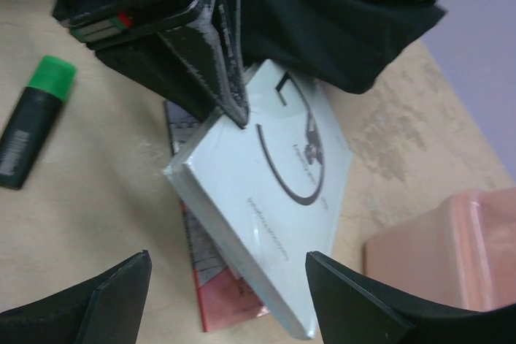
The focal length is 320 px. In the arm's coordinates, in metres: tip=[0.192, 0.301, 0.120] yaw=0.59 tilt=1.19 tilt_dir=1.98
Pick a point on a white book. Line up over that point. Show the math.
White book: at (261, 212)
Spot straight below the gripper: (168, 282)
Error right in the image ≈ 0.035 m
Error up in the image ≈ 0.034 m
Image right, in the arm's axes = (cos(yaw), sin(yaw)) = (cos(0.59), sin(0.59)) = (0.831, 0.556)
Image up, in the arm's axes = (-sin(yaw), cos(yaw)) = (-0.556, 0.831)
Move = error right × image right + error up × image up = 0.035 × (0.831, 0.556) + 0.034 × (-0.556, 0.831) = (0.010, 0.048) m
New position = tip + move = (0.192, 0.301) + (0.010, 0.048) = (0.202, 0.349) m
Length of the move = √(0.010² + 0.048²) = 0.049 m
Lined up before the move (within 0.02 m)? 0.049 ≥ 0.02, so no
